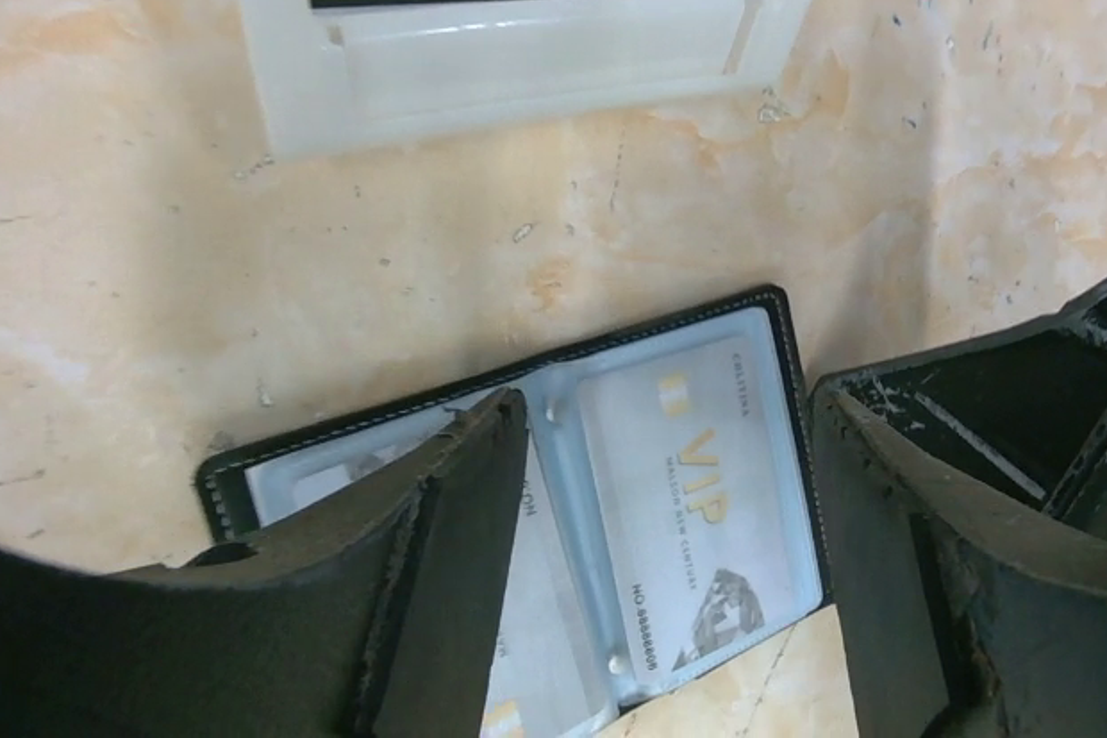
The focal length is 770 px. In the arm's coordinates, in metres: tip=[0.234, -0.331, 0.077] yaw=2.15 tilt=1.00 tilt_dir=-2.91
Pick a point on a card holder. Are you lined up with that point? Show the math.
Card holder: at (668, 567)
Going straight down, the gripper lands at: (568, 392)
Gap right in the picture ≈ 0.030 m
Gap up in the picture ≈ -0.048 m
Picture right, in the arm's axes = (cos(yaw), sin(yaw)) = (cos(2.15), sin(2.15)) = (-0.547, 0.837)
Picture up, in the arm's axes = (-sin(yaw), cos(yaw)) = (-0.837, -0.547)
Move = gap right * picture right + gap up * picture up = 0.030 * (-0.547, 0.837) + (-0.048) * (-0.837, -0.547) = (0.024, 0.051) m
Goal = tip + move = (0.234, -0.331) + (0.024, 0.051) = (0.258, -0.280) m
Distance to move = sqrt(0.024^2 + 0.051^2) = 0.056 m
Lined up (within 0.02 m)? 0.056 >= 0.02, so no
